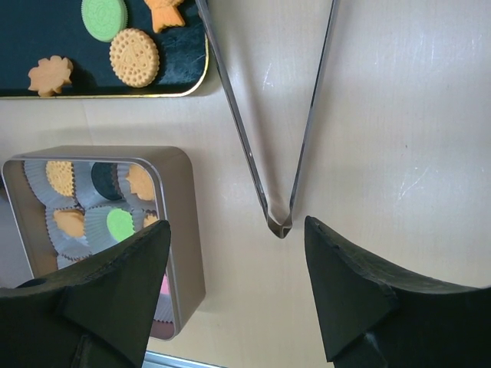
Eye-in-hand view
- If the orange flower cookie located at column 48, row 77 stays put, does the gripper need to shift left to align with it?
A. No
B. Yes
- B.
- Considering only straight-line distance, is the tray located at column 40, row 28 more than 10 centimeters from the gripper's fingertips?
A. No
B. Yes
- B.
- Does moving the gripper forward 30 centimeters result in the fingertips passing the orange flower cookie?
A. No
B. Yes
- B.
